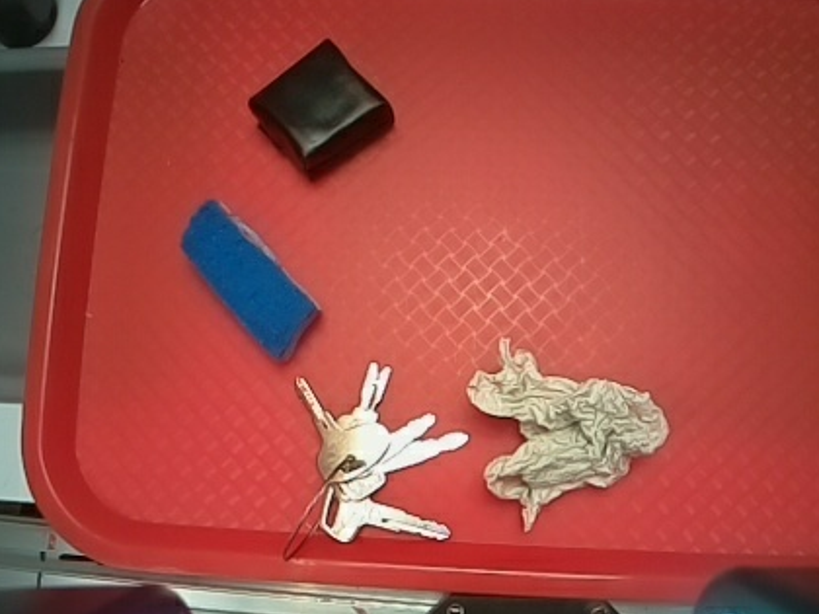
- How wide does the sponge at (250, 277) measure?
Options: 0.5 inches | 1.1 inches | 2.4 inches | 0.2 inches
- 1.1 inches
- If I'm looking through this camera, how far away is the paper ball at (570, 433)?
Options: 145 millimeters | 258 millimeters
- 258 millimeters
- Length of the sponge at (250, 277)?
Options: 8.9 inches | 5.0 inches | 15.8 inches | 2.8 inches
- 2.8 inches
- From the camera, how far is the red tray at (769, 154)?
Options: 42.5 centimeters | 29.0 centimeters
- 29.0 centimeters
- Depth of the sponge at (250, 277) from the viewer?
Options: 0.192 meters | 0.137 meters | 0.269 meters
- 0.269 meters
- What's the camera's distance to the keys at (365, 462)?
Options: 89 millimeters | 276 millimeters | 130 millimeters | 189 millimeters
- 276 millimeters
